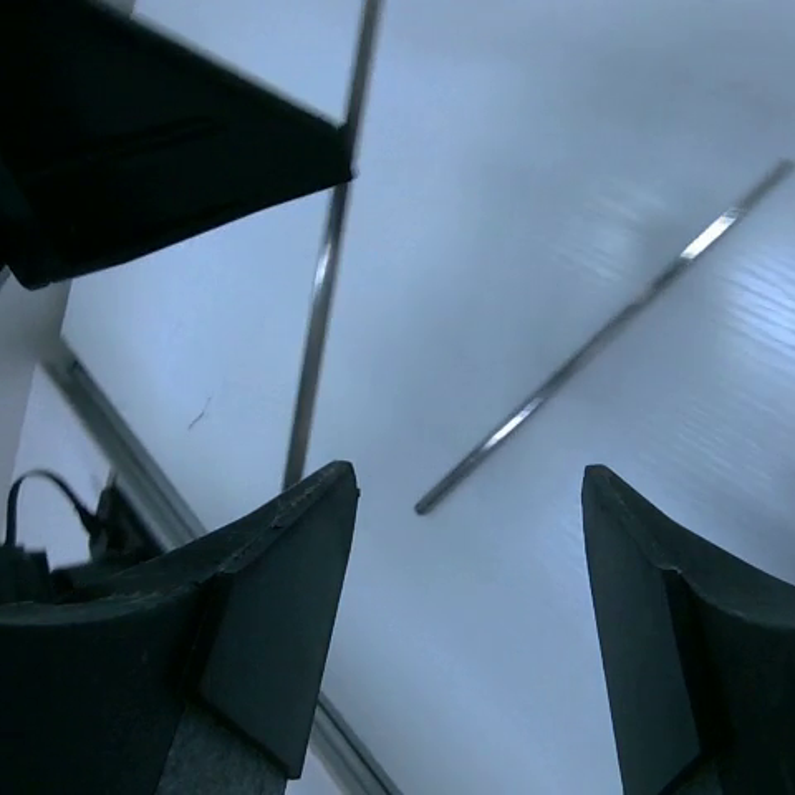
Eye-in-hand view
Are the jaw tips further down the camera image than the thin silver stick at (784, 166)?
Yes.
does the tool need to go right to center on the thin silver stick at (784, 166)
yes
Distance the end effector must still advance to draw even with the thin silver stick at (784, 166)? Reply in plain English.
Along where the gripper points, the separation between its tips and the thin silver stick at (784, 166) is 5.3 in.
